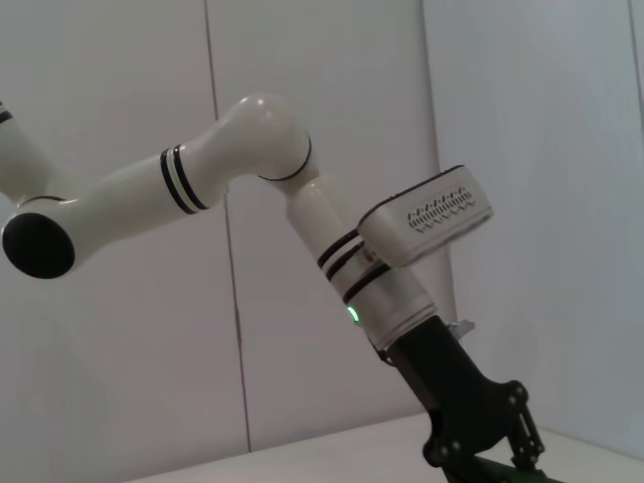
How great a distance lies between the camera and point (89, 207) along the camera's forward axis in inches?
19.90

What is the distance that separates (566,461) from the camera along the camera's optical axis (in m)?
0.76

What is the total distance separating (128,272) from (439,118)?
0.57 m

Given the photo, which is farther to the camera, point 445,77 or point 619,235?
point 445,77

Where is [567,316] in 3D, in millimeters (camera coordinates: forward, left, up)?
(821, -318, -99)

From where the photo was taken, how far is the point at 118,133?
0.87 metres

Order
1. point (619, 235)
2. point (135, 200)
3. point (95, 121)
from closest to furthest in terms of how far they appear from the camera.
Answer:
point (135, 200) < point (619, 235) < point (95, 121)

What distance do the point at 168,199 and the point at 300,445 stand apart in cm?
56.4

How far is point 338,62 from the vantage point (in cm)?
99.7

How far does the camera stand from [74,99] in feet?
2.77

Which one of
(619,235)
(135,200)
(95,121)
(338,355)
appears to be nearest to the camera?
(135,200)

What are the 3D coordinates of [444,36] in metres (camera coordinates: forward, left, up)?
(1.002, -0.188, 0.337)

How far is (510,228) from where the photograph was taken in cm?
90.9

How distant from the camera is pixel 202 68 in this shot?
91.4 centimetres

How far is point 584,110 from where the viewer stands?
0.75 metres

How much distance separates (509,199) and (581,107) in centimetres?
18.4

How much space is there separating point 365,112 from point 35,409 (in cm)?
66.1

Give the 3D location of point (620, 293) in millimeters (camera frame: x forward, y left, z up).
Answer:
(733, -347, -60)

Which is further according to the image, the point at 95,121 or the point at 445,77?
the point at 445,77

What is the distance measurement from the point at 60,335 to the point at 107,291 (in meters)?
0.08

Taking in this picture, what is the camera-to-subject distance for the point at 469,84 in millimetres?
959

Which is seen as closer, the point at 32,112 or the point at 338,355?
the point at 32,112

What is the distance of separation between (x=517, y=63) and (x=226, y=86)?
42.4cm
